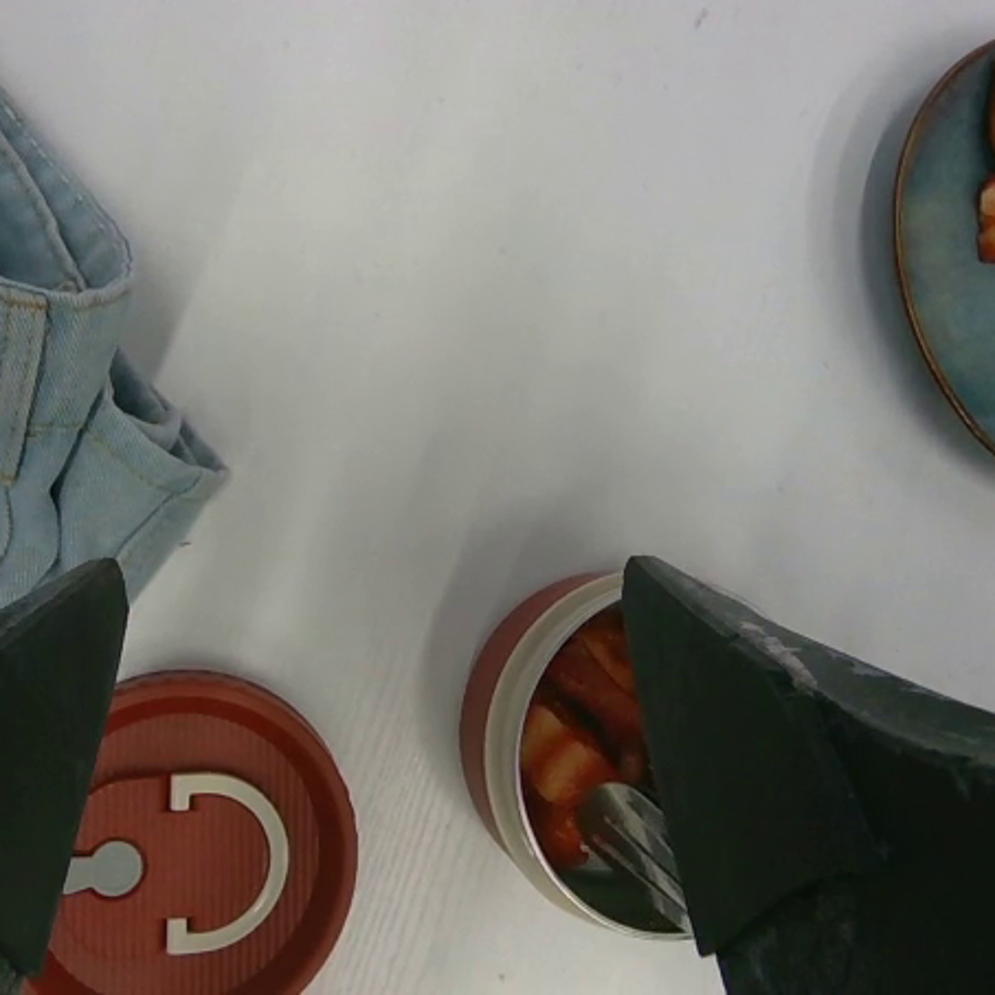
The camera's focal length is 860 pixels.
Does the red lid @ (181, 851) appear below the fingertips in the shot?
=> yep
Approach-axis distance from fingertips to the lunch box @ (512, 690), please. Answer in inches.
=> 1.4 inches
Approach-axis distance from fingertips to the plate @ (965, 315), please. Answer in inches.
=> 7.8 inches
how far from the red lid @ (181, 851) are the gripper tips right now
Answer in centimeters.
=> 16.4 centimeters
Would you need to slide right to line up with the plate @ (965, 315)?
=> yep
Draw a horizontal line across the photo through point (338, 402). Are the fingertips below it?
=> yep
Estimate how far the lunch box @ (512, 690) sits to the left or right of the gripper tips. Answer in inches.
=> right 1.7 inches
